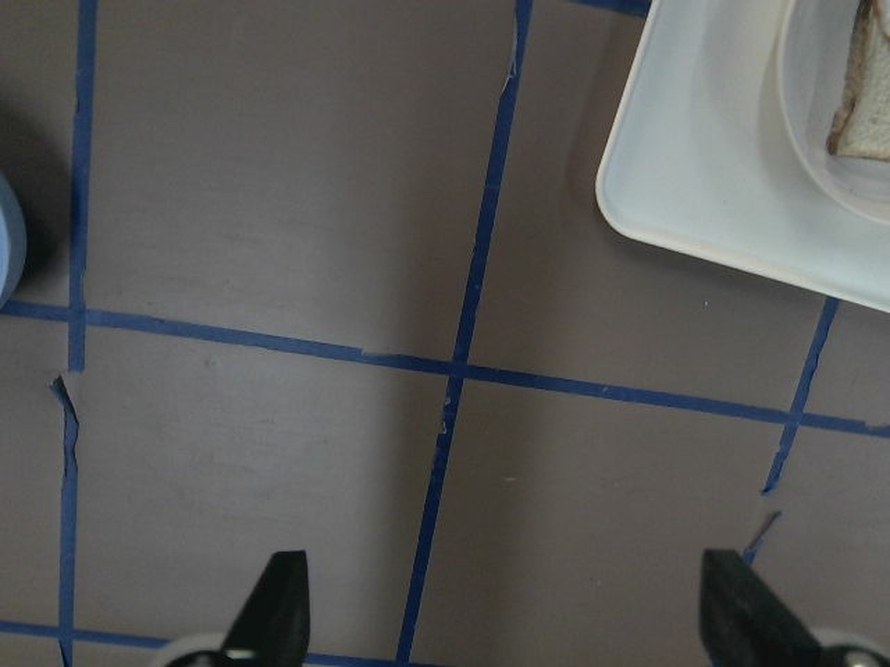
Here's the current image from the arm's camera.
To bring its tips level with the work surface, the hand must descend 265 mm.
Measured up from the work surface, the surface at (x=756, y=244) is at 0 mm.
